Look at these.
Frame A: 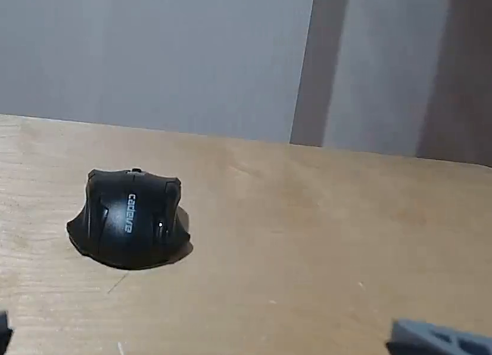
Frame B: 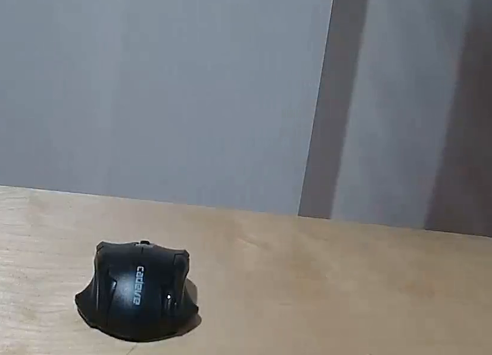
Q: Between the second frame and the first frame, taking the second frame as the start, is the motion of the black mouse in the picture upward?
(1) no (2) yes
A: (2)
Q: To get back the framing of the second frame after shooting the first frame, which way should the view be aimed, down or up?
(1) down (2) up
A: (2)
